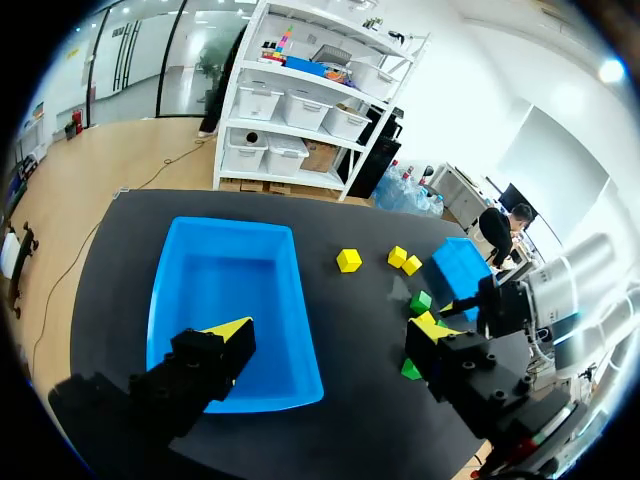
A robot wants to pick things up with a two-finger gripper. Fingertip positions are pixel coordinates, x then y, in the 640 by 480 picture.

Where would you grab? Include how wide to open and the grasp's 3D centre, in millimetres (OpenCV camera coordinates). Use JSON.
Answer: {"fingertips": [[333, 253], [360, 273]], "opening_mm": 62, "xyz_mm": [31, 35, 384]}

